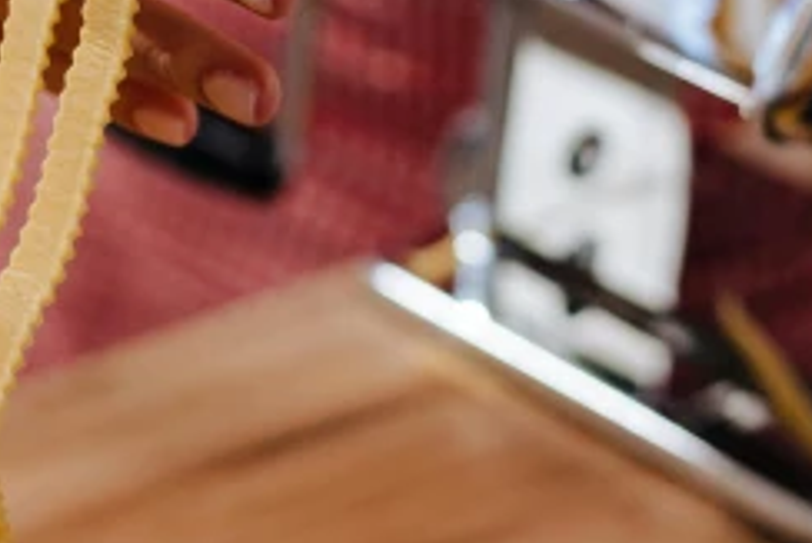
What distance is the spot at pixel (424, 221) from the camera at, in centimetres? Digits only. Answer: 117.8
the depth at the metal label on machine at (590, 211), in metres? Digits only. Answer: 1.132
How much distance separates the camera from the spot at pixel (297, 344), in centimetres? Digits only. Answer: 110.9
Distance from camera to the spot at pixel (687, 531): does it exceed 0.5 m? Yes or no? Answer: Yes
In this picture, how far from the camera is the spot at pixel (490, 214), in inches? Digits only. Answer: 44.7
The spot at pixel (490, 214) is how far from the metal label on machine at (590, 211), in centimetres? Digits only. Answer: 2.6
